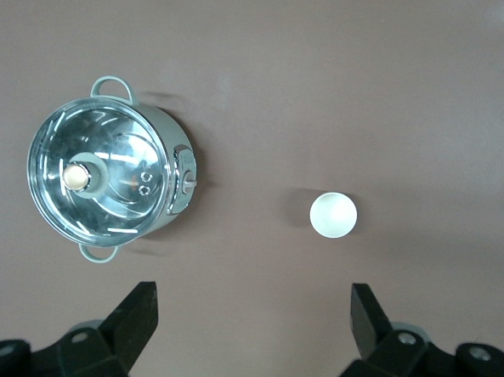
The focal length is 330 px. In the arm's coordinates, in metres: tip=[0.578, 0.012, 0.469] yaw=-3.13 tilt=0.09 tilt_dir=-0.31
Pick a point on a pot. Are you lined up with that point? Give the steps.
Pot: pixel (99, 166)
Spot straight below the gripper: (291, 194)
Gap right in the picture ≈ -0.278 m
Gap up in the picture ≈ 0.063 m
Picture right, in the arm's axes = (cos(yaw), sin(yaw)) = (cos(-3.13), sin(-3.13)) = (-1.000, -0.012)
Picture up, in the arm's axes = (-sin(yaw), cos(yaw)) = (0.012, -1.000)
Move = gap right * picture right + gap up * picture up = -0.278 * (-1.000, -0.012) + 0.063 * (0.012, -1.000) = (0.279, -0.060) m
New position = tip + move = (0.578, 0.012) + (0.279, -0.060) = (0.857, -0.048) m
Distance to move = sqrt(0.279^2 + (-0.060)^2) = 0.285 m
Lined up (within 0.02 m)? 0.285 >= 0.02, so no
